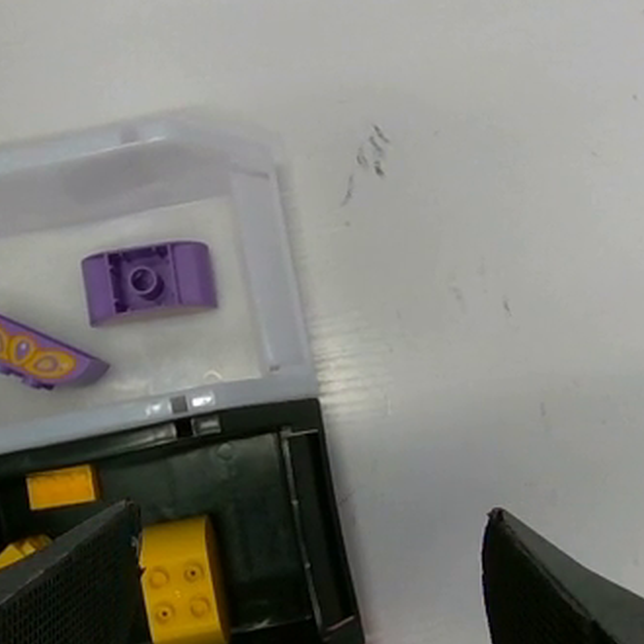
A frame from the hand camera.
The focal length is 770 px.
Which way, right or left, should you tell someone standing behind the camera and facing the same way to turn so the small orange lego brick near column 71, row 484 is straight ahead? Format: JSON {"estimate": "left"}
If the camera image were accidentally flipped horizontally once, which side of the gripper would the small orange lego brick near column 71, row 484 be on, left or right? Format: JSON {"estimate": "right"}
